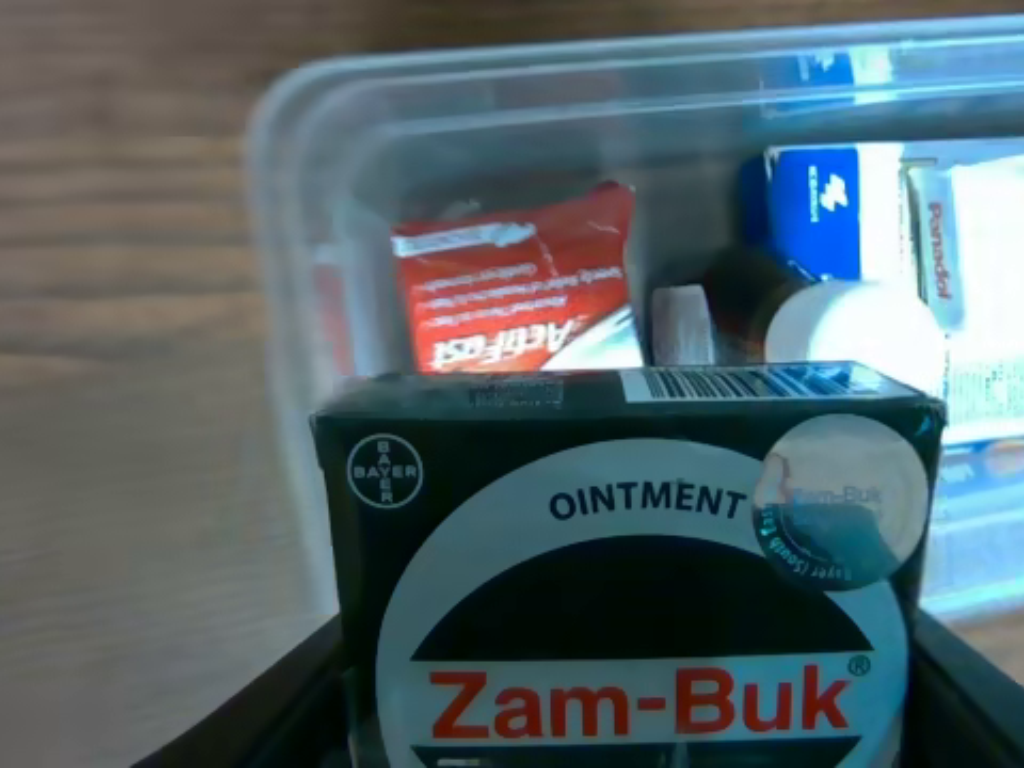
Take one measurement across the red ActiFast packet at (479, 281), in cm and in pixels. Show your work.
Actual size ~ 6.0 cm
Opposite edges: (401, 286), (623, 274)
Size in the image = sqrt((623 - 401)**2 + (286 - 274)**2) = 222 px
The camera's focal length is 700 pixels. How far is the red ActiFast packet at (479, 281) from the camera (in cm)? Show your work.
Depth = focal length * actual size / size in the image = 700 * 6.0 / 222 = 18.9 cm
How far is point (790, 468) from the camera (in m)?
0.066
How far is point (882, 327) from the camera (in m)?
0.129
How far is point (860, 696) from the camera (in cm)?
7.2
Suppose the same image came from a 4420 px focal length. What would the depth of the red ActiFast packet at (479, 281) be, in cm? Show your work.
Depth = focal length * actual size / size in the image = 4420 * 6.0 / 222 = 119.5 cm
